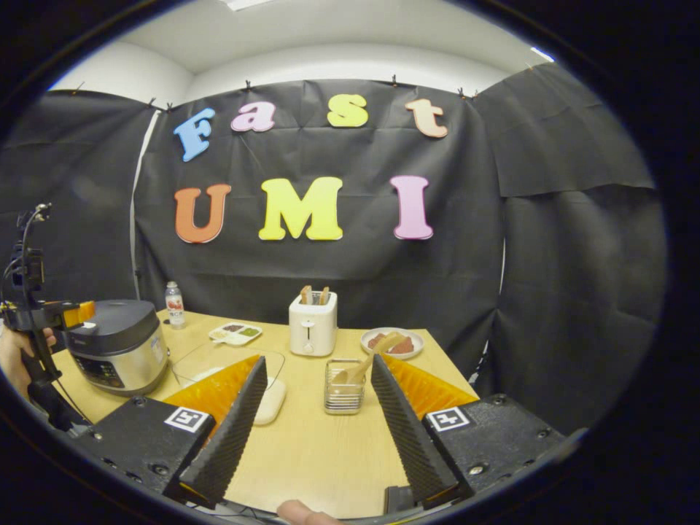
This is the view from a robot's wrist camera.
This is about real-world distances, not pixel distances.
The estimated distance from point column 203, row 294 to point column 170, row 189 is 657 mm.
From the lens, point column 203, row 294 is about 930 mm away.
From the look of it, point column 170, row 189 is 900 mm from the camera.
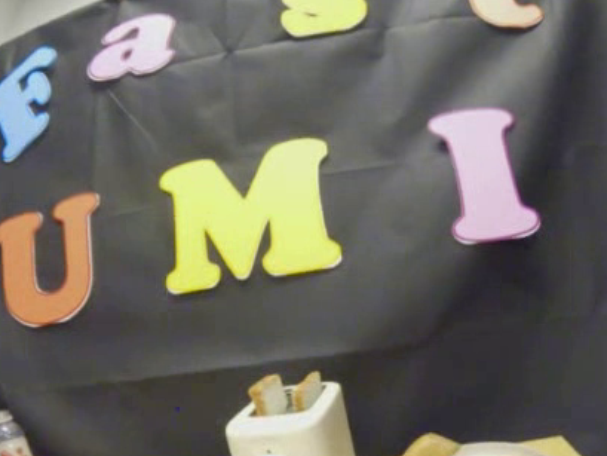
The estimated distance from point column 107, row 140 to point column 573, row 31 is 1085 mm.
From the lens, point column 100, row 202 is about 1035 mm away.
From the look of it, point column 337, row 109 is 998 mm from the camera.
